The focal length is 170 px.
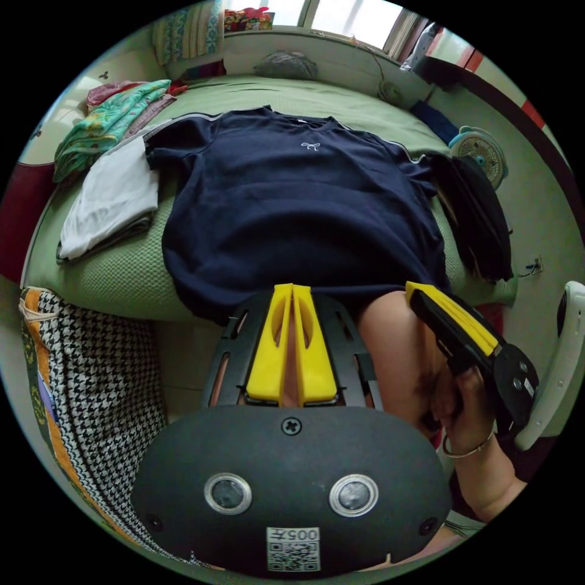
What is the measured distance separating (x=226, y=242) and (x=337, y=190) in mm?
223

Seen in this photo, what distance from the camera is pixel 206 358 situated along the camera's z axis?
2.147 feet

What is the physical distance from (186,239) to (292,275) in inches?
6.57

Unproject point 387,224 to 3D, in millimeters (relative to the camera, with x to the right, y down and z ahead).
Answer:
(172, -137, 277)

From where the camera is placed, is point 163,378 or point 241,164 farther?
point 163,378

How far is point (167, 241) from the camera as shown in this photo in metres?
0.193

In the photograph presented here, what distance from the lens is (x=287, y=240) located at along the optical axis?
247 millimetres

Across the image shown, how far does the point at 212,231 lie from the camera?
0.230m

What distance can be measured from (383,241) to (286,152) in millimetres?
266

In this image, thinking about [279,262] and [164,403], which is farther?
[164,403]

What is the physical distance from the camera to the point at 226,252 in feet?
0.758

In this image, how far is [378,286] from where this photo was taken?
243 millimetres

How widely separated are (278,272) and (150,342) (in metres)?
0.703

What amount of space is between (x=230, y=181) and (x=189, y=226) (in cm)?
11.5

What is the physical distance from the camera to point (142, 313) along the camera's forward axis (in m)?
0.243

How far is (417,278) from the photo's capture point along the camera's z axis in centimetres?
26.4

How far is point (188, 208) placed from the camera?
0.210 metres

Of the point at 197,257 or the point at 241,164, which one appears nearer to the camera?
the point at 197,257

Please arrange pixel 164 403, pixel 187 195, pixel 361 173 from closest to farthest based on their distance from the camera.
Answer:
pixel 187 195 → pixel 361 173 → pixel 164 403

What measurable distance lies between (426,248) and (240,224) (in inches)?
14.27

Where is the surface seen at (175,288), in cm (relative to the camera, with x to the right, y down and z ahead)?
(-17.1, -1.3, 20.9)

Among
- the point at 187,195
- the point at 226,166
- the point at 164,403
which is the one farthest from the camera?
the point at 164,403

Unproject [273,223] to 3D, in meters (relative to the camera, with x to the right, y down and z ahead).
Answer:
(-0.034, -0.113, 0.245)
